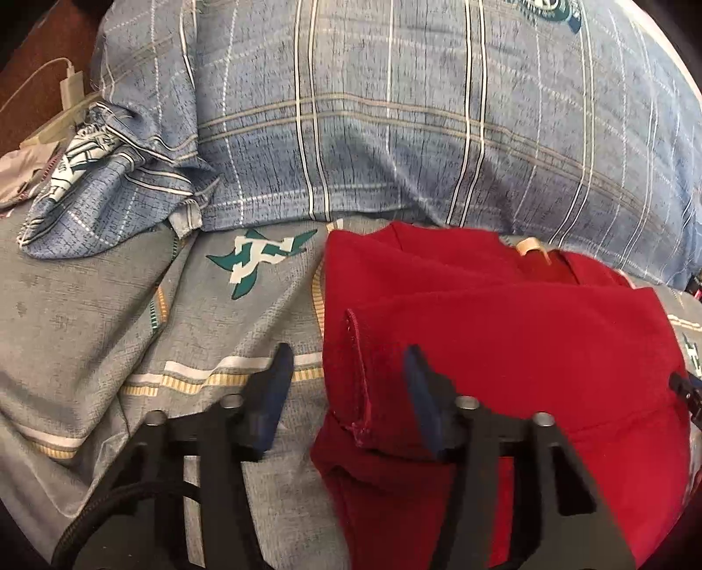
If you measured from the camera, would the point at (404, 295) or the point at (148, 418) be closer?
the point at (148, 418)

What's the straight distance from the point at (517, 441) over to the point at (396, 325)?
82 millimeters

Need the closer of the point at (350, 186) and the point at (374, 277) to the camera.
the point at (374, 277)

